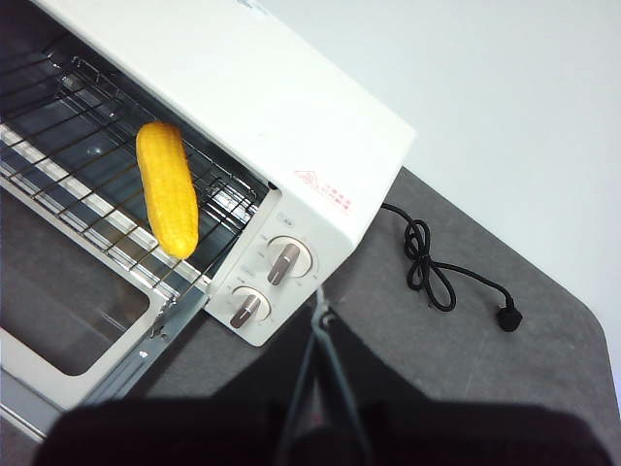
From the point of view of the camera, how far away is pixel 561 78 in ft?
2.163

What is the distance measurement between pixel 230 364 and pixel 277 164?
0.219m

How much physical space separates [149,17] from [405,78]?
1.638 ft

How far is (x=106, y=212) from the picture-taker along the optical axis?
39.5cm

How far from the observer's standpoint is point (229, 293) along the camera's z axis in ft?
1.249

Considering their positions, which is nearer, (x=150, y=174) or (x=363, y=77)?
(x=150, y=174)

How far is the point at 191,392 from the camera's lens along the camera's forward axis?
1.278 feet

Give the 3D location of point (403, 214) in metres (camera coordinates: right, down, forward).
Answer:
(0.117, -0.024, 0.602)

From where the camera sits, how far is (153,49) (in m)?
0.309

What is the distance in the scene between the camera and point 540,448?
53 millimetres

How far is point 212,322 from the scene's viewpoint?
0.439 m

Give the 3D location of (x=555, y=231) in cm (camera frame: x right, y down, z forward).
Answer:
(43.2, 0.0, 80.1)

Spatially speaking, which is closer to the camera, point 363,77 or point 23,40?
point 23,40

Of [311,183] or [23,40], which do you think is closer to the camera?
[311,183]

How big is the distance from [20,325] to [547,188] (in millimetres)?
772

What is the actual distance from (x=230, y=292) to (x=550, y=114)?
1.940 feet

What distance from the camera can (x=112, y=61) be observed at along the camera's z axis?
29.1 centimetres

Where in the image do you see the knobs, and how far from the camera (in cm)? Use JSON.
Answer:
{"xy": [283, 262], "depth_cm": 30.8}
